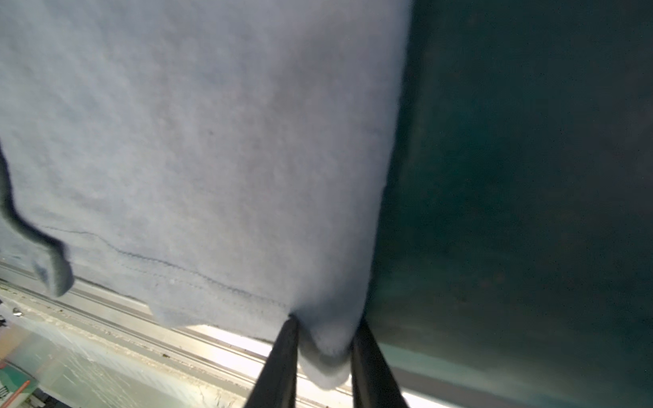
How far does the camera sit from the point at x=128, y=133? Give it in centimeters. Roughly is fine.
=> The point at x=128, y=133 sits about 6 centimeters away.
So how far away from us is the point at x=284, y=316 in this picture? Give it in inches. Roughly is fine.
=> The camera is 4 inches from the point at x=284, y=316.
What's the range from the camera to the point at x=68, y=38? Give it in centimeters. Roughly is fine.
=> It's 5 centimeters away.
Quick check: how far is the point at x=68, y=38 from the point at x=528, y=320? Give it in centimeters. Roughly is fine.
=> Approximately 12 centimeters.
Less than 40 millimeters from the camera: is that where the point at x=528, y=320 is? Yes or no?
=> No.
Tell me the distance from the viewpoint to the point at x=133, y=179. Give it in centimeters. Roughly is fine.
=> It's roughly 7 centimeters from the lens.
